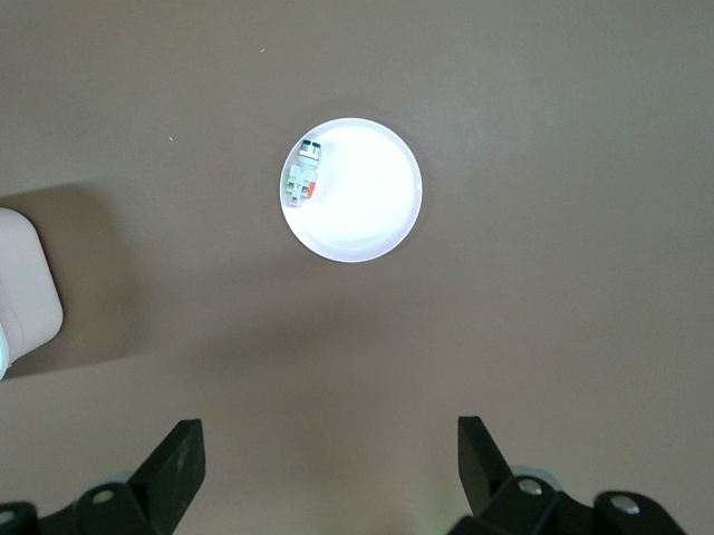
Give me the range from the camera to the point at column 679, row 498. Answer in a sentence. I'd say 63.7 cm.
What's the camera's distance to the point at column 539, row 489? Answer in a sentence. It's roughly 10.1 cm from the lens.
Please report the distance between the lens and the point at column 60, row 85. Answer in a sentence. It's about 56.5 cm away.
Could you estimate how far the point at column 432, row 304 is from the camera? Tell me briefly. 59.9 cm from the camera.
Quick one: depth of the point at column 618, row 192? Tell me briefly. Approximately 56.1 cm.
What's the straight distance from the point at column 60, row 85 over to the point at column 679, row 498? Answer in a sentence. I'd say 105.2 cm.
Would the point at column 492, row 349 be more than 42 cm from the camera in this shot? yes
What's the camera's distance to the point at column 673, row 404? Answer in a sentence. That's 61.1 cm.
